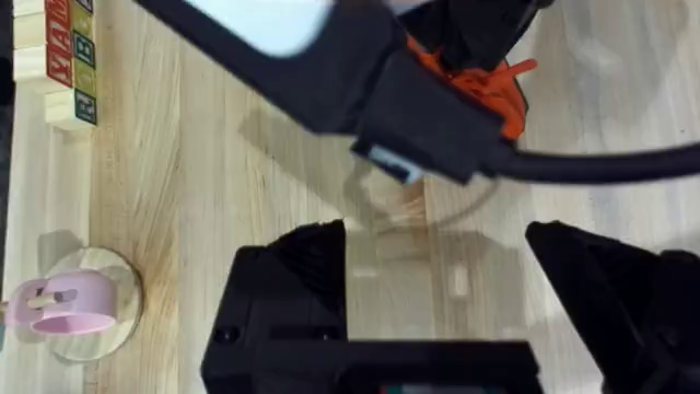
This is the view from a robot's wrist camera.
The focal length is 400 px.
Query: Is the spot at (548, 285) nearer to the camera than the spot at (38, 302), or the other way round?
A) the spot at (38, 302) B) the spot at (548, 285)
Result: A)
Query: Is the spot at (503, 315) nearer to the camera than the spot at (57, 232), or the other way round?
A) the spot at (503, 315) B) the spot at (57, 232)
Result: A)
Query: What distance separates the spot at (28, 337) from the camera?
A) 65.5 cm B) 114.8 cm C) 37.3 cm
Result: C)
